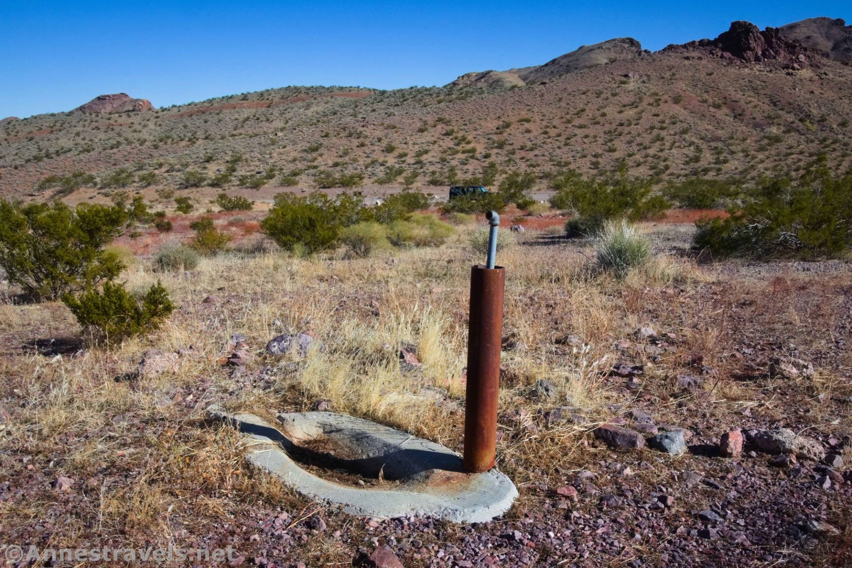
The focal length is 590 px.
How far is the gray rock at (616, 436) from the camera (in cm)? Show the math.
Edge pixels: (594, 431), (645, 444)
Real size ≈ 34.4 cm
Apparent size = √((645 - 594)² + (444 - 431)²) = 53 px
Distance from the camera = focal length × real size / apparent size = 590 × 34.4 / 53 = 382.9 cm
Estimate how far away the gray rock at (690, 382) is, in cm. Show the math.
Edge pixels: (676, 380), (701, 385)
Real size ≈ 20.8 cm
Apparent size = √((701 - 676)² + (385 - 380)²) = 25 px
Distance from the camera = focal length × real size / apparent size = 590 × 20.8 / 25 = 490.9 cm
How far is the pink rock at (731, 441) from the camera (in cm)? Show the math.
Edge pixels: (731, 429), (731, 457)
Real size ≈ 17.3 cm
Apparent size = 457 - 429 = 28 px
Distance from the camera = focal length × real size / apparent size = 590 × 17.3 / 28 = 364.5 cm
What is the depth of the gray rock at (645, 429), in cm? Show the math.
Edge pixels: (633, 427), (658, 429)
Real size ≈ 17.3 cm
Apparent size = √((658 - 633)² + (429 - 427)²) = 25 px
Distance from the camera = focal length × real size / apparent size = 590 × 17.3 / 25 = 408.3 cm
